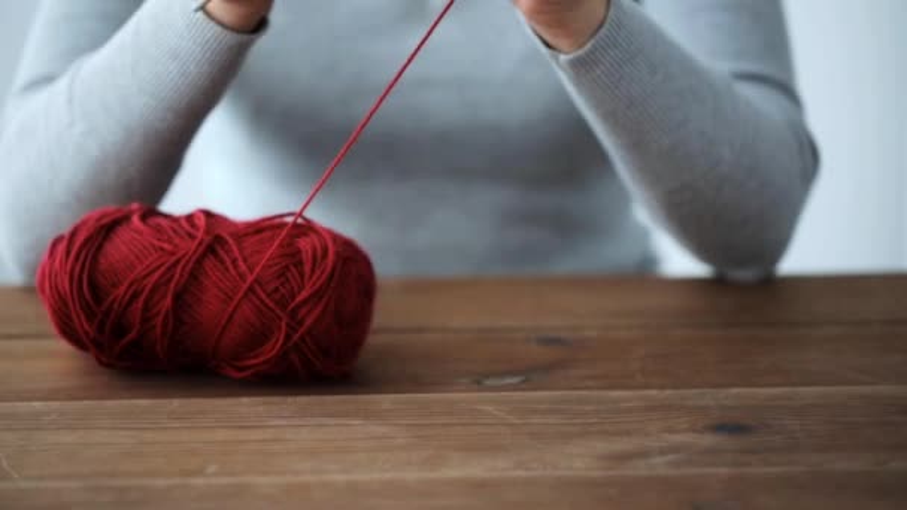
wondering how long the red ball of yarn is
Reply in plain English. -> The estimated length of the red ball of yarn is 13.5 cm.
